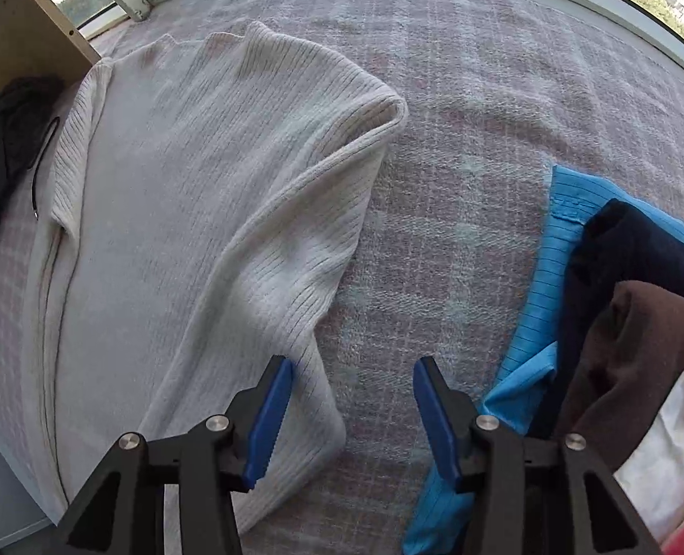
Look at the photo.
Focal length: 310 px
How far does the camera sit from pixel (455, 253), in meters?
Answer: About 0.138 meters
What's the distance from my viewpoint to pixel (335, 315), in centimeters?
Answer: About 14.5 centimeters
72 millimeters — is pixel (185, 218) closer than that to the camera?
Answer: No
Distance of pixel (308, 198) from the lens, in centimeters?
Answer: About 14.3 centimeters
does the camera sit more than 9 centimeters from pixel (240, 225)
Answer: Yes
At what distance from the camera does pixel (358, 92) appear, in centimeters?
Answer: About 15.0 centimeters
